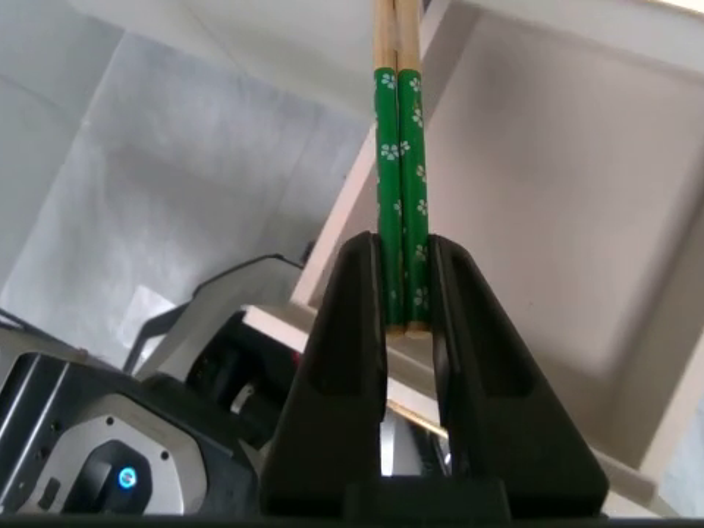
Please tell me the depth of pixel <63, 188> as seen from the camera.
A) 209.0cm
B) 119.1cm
B)
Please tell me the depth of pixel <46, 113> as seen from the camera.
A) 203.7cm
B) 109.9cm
B)
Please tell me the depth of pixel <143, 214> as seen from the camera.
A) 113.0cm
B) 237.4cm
A)
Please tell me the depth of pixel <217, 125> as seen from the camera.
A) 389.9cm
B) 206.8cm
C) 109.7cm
C)
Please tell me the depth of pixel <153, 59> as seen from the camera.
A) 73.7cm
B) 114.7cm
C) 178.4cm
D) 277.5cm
B)
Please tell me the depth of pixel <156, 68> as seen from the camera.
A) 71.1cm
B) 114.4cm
B)
